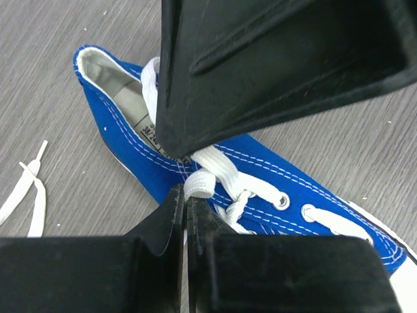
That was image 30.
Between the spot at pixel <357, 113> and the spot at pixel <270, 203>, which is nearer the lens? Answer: The spot at pixel <270, 203>.
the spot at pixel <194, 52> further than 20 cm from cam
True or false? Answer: False.
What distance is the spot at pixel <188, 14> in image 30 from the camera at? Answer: Approximately 7.6 cm.
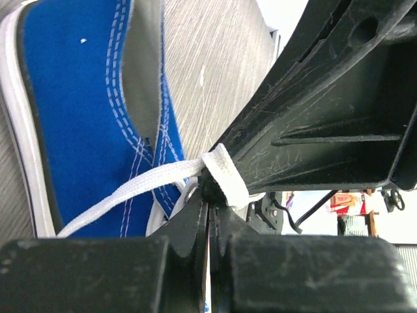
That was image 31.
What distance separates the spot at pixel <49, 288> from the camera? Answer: Approximately 3.0 cm.
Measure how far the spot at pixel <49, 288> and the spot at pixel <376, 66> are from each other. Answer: Approximately 11.7 cm.
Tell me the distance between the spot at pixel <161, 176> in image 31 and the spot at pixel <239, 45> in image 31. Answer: Approximately 34.9 cm.
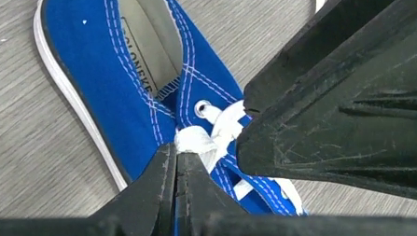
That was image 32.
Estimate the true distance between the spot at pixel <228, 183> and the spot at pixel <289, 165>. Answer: Approximately 9.5 cm.
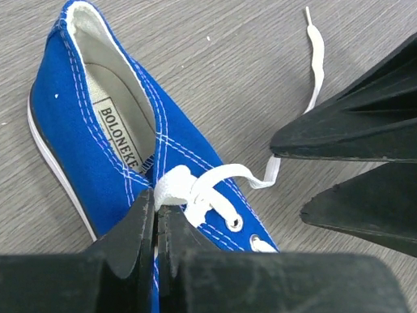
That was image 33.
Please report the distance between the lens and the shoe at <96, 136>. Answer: Approximately 16.2 cm.
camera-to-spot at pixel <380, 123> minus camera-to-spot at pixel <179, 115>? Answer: Approximately -2.3 cm.
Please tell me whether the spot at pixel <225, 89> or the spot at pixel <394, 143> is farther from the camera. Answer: The spot at pixel <225, 89>.
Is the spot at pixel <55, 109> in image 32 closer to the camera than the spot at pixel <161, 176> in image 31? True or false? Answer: False.
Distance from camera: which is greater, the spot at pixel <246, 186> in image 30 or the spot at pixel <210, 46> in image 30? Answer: The spot at pixel <246, 186> in image 30.
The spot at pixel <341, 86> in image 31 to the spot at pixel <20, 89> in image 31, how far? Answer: Approximately 14.0 cm.
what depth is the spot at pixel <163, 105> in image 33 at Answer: Approximately 17.4 cm.
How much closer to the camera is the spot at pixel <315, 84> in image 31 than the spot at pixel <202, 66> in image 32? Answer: 11.2 cm.
